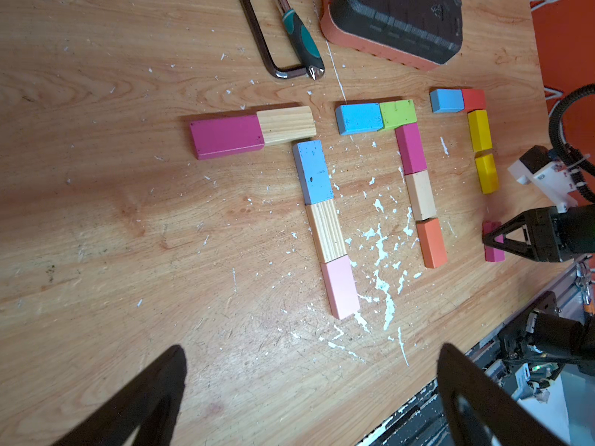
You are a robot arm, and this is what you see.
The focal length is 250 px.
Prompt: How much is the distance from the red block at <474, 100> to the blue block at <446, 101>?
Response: 8.0 cm

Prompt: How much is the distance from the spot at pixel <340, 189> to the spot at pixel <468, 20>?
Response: 39.1 cm

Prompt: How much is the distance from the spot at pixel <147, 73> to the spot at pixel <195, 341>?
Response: 21.7 cm

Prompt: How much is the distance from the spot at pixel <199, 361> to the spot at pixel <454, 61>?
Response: 51.5 cm

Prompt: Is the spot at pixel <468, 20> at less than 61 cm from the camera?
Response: yes

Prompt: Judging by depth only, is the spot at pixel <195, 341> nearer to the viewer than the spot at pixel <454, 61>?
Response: yes

